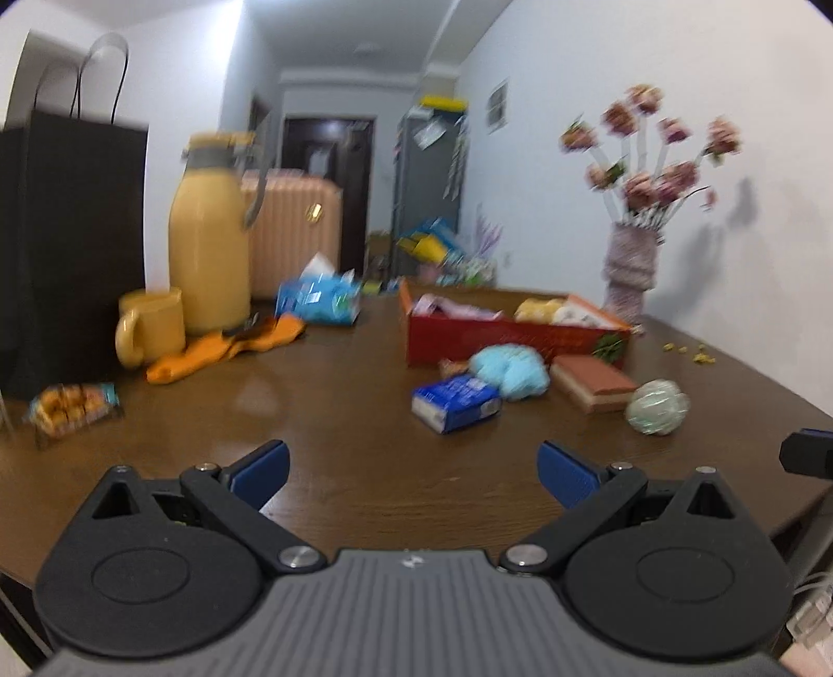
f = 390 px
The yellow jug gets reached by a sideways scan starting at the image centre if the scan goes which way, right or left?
left
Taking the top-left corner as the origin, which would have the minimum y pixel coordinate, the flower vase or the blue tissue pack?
the flower vase
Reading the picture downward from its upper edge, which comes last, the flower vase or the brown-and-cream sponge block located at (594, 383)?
the brown-and-cream sponge block
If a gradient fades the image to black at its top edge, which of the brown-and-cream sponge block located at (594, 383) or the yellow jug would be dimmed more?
the yellow jug
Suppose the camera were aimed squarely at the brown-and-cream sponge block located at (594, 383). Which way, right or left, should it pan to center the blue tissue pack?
left
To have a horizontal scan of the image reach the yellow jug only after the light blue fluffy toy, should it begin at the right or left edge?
right
